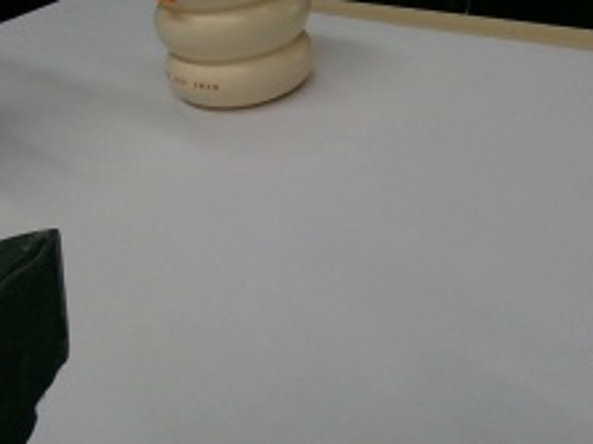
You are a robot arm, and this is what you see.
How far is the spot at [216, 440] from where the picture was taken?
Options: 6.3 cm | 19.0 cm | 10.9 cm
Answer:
19.0 cm
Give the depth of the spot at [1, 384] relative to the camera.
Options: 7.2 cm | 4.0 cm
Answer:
7.2 cm
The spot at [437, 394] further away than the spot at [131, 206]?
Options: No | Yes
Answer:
No
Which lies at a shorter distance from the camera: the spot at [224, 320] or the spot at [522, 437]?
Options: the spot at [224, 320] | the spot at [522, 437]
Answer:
the spot at [522, 437]
